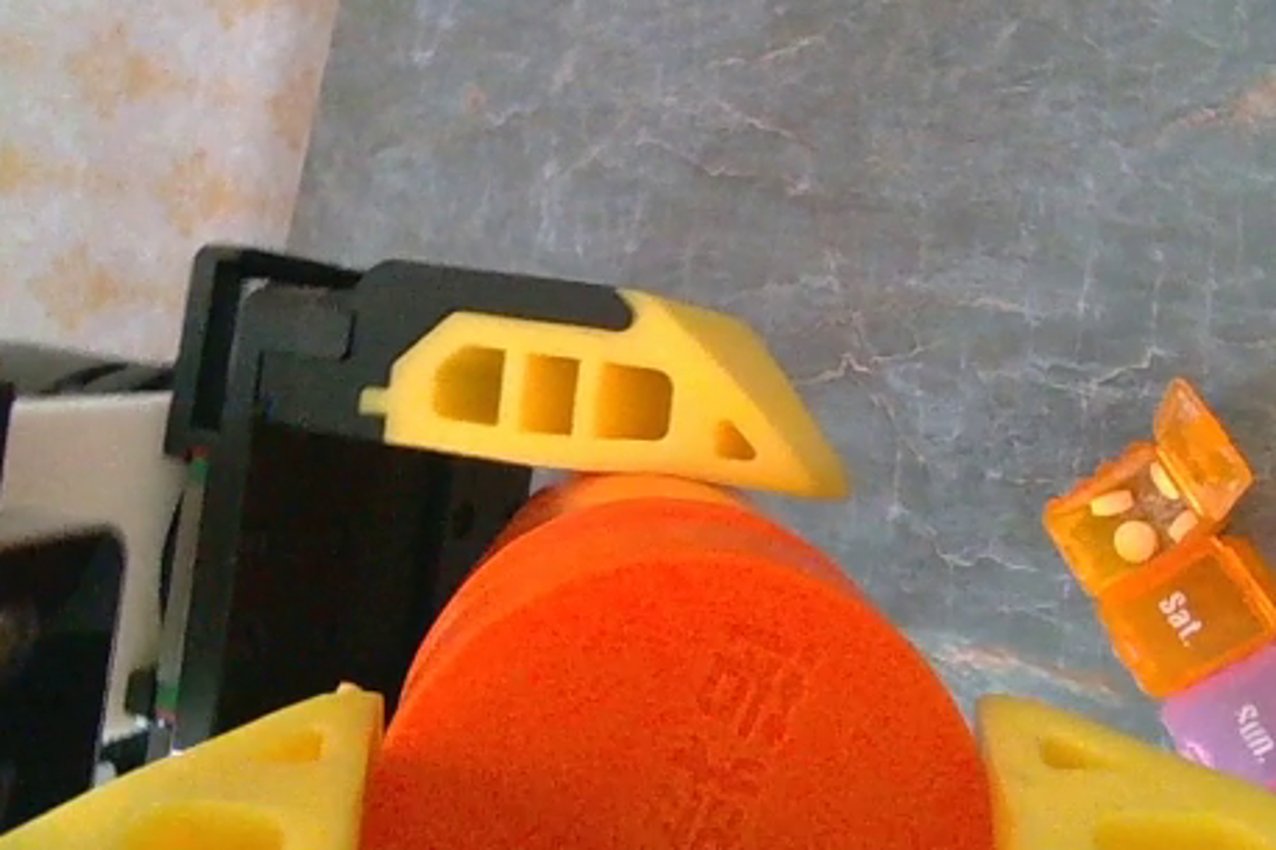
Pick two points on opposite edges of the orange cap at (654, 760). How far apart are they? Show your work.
Real size ≈ 4.2 cm
Edges: (380, 760), (979, 760)
Size in pixels = 979 - 380 = 599 px
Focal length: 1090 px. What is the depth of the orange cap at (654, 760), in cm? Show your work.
Depth = focal length * real size / size in pixels = 1090 * 4.2 / 599 = 7.6 cm
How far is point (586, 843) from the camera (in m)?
0.07
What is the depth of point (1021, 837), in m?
0.07
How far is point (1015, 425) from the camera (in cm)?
33.2
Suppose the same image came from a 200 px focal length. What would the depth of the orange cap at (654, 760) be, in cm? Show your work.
Depth = focal length * real size / size in pixels = 200 * 4.2 / 599 = 1.4 cm
